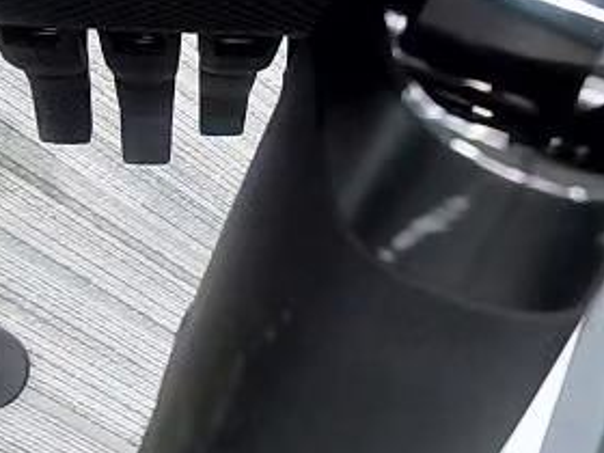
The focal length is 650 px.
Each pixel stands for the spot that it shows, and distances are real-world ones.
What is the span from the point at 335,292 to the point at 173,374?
0.138 feet

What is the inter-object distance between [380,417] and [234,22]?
50 mm

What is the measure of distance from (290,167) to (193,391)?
0.129 ft

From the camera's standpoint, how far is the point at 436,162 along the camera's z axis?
0.208 ft

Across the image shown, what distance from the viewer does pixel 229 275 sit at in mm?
90

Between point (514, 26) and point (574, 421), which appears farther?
point (574, 421)

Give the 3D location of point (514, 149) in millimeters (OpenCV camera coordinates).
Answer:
(20, -7, 64)

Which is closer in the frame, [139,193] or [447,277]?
[447,277]

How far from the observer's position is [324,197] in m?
0.072

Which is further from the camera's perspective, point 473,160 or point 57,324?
point 57,324

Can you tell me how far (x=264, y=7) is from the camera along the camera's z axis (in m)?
0.071

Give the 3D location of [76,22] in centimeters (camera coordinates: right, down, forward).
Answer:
(-2.8, -2.5, 7.7)

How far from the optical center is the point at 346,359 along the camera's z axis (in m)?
0.078

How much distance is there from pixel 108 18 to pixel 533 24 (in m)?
0.047

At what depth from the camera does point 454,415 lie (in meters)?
0.081

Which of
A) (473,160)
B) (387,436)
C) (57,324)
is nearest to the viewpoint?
(473,160)

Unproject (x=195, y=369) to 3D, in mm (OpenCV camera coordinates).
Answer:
(-16, 21, 96)

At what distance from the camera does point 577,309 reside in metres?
0.078

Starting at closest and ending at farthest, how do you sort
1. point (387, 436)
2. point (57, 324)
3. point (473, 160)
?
point (473, 160) → point (387, 436) → point (57, 324)

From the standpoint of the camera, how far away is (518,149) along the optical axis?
0.065 m

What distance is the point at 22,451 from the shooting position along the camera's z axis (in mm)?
563
